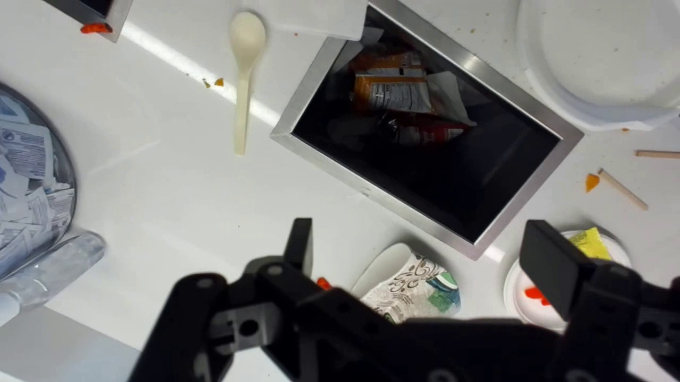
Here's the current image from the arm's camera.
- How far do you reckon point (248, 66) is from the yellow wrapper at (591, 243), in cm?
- ~43.0 centimetres.
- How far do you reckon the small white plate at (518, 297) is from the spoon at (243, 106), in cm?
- ~40.2 centimetres.
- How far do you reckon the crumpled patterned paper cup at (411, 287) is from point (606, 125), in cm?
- ~27.0 centimetres.
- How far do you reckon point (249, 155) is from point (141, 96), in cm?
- ~12.9 centimetres.
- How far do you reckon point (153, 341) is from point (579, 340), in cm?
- ~9.1 centimetres.
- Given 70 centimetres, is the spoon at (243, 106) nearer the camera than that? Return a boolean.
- True
